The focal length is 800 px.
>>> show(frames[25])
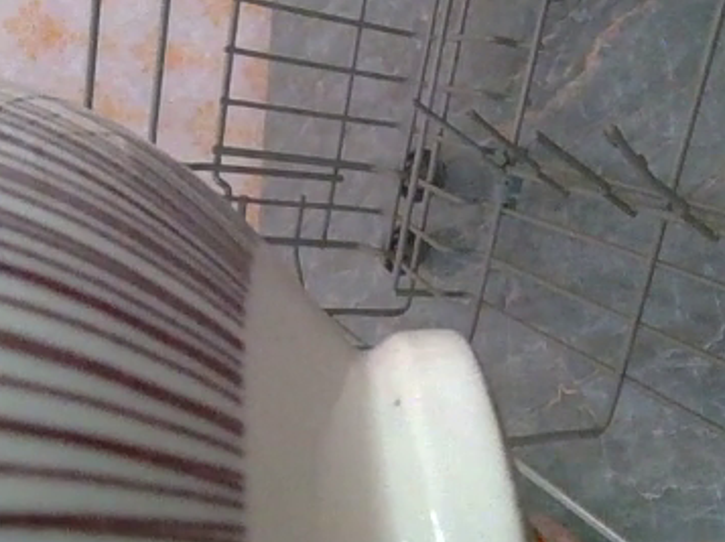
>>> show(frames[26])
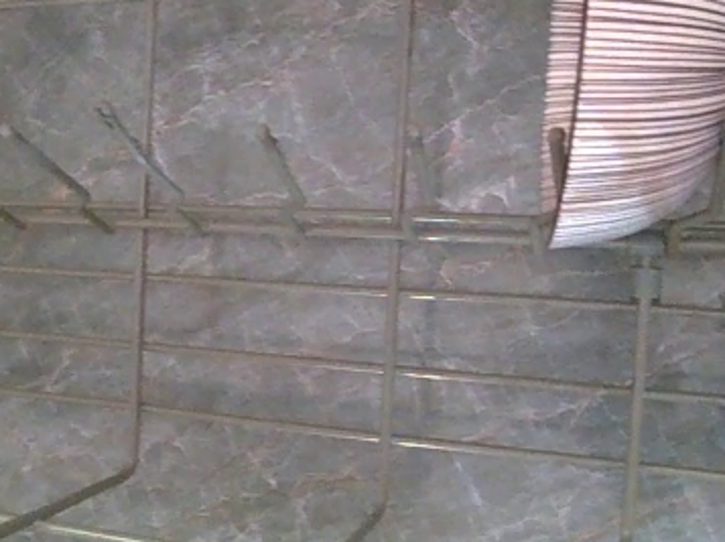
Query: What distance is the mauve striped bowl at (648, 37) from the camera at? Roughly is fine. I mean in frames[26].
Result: 7 in
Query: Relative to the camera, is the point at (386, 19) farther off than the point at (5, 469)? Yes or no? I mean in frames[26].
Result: no
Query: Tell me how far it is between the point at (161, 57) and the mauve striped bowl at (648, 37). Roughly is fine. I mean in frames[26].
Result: 10 in
